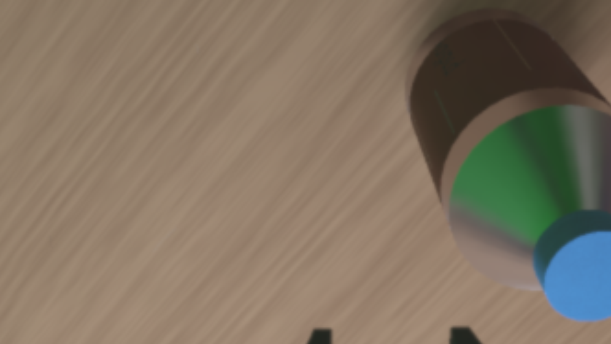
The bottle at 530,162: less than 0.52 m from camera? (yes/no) Yes.
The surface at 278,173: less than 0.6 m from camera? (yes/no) Yes.
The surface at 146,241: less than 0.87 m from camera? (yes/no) Yes.
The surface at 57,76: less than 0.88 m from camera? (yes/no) Yes.
